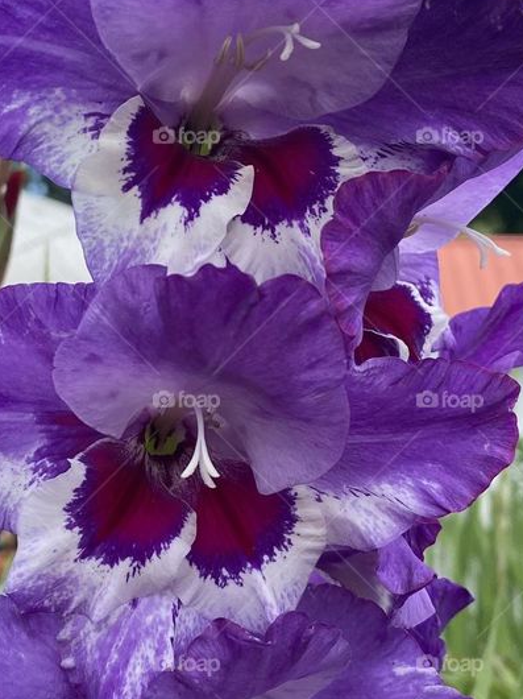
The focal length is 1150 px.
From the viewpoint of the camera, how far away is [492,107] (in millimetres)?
739

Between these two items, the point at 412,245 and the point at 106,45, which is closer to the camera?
the point at 106,45

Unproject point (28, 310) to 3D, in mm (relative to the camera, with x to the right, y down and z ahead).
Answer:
(-144, -24, 703)

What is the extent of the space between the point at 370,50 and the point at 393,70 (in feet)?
0.13

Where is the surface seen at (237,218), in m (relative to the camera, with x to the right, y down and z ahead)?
(-0.02, -0.08, 0.71)

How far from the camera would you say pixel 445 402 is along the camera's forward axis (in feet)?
2.34

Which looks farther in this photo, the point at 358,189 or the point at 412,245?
the point at 412,245

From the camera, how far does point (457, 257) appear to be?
1837cm

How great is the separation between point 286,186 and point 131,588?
267mm

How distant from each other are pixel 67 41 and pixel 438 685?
1.55 ft

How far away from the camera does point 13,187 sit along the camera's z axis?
116 centimetres

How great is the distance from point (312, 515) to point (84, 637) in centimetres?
16

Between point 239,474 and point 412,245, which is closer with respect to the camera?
point 239,474

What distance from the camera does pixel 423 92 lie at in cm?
74

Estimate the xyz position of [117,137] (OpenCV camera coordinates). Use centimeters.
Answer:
(-9, -13, 72)

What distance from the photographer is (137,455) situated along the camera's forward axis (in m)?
0.74

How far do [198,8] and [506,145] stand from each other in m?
0.21

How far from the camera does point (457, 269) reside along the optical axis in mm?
18013

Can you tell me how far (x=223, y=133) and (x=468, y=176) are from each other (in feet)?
0.56

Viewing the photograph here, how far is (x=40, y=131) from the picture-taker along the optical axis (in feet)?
2.41

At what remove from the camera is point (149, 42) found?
699 mm
